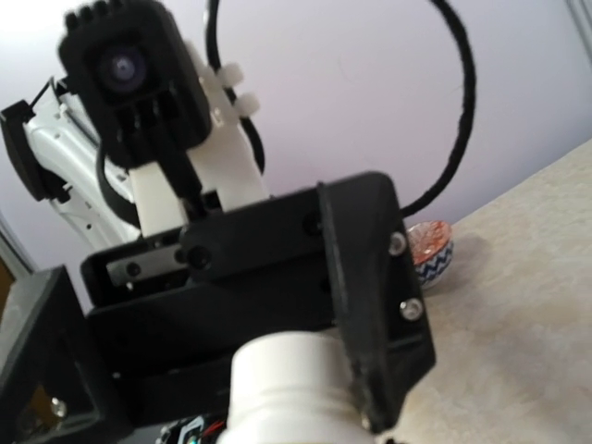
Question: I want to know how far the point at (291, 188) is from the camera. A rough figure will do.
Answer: The depth is 74 cm.

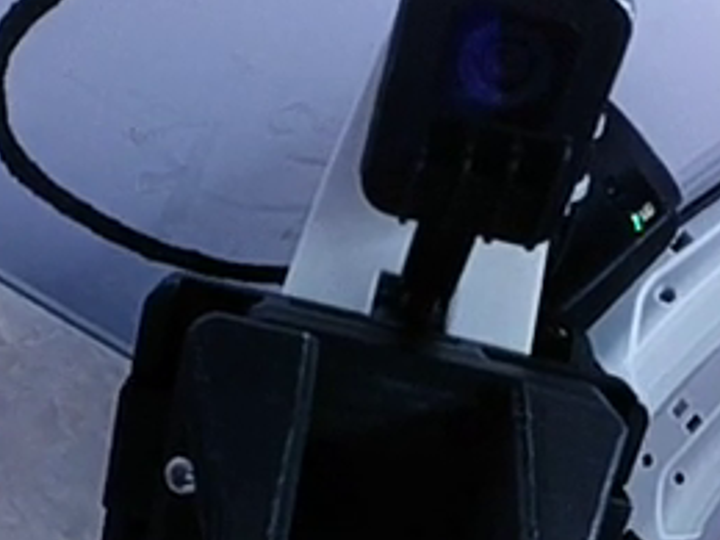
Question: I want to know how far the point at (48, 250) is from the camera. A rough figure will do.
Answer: The depth is 68 cm.

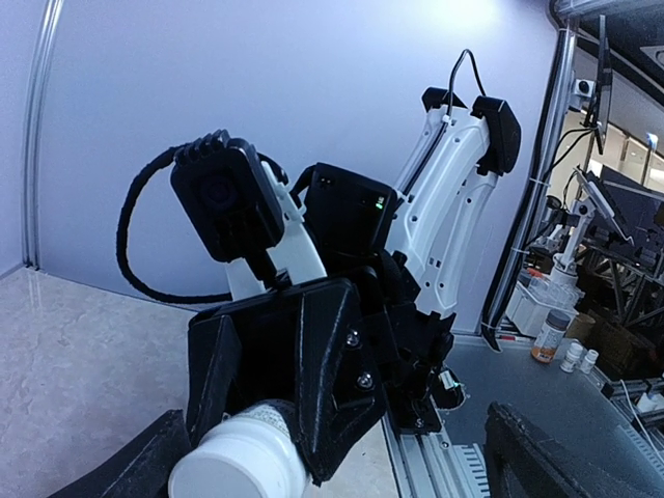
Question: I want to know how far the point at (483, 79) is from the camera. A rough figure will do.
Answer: The depth is 59 cm.

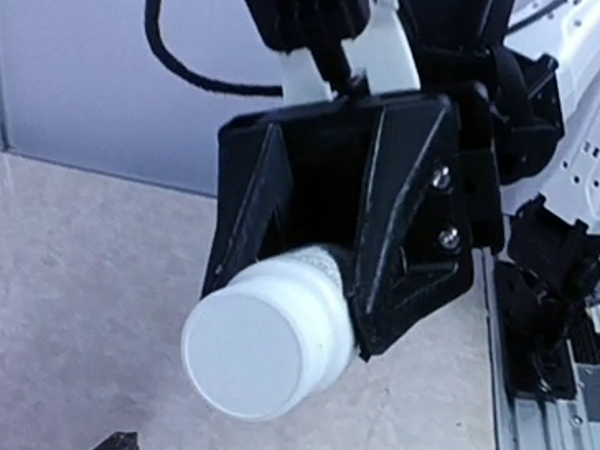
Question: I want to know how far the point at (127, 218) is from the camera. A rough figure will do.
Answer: The depth is 67 cm.

